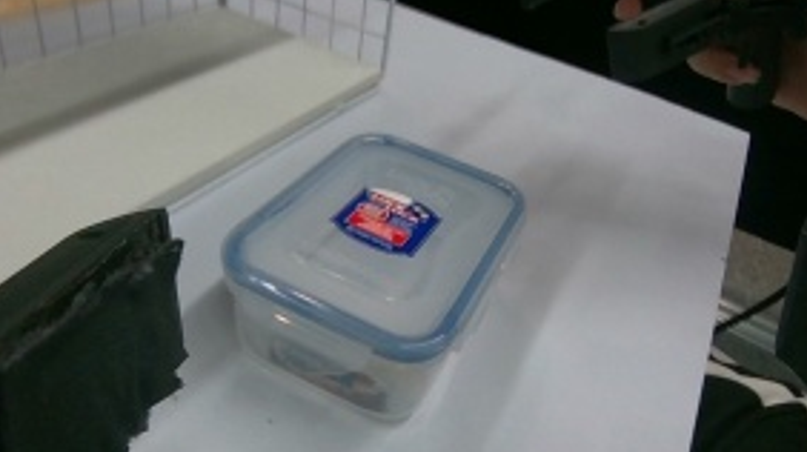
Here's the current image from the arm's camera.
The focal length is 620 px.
The estimated width of the container is 9.4 centimeters.
The camera depth at the container is 23.2 centimeters.
